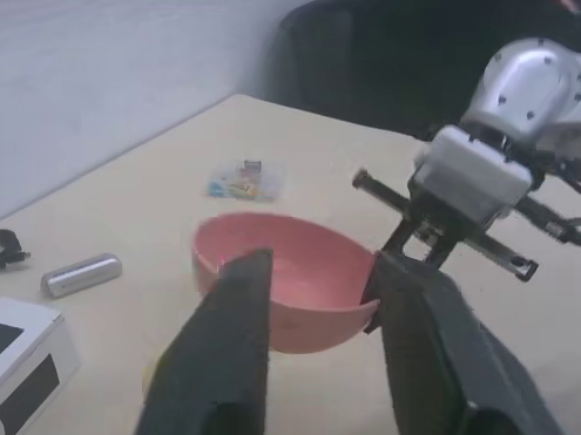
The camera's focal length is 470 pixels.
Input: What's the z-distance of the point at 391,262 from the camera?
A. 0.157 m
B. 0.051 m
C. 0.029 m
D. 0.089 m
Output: D
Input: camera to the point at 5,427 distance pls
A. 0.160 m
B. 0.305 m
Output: B
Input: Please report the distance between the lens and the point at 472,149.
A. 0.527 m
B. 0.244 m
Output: B
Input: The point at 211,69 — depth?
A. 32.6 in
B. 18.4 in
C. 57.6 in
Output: A
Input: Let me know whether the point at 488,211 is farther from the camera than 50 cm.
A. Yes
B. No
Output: B
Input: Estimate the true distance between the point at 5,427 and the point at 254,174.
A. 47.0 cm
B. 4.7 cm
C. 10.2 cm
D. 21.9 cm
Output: A
